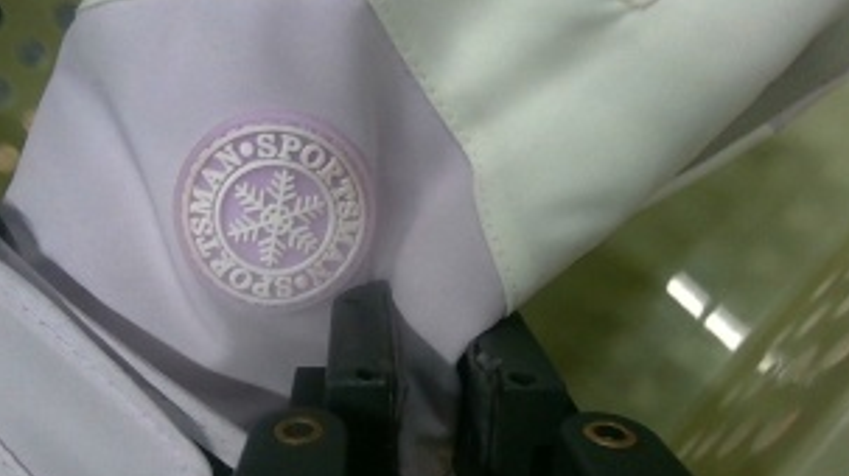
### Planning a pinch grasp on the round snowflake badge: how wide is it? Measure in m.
In reality, the round snowflake badge is 0.028 m wide.

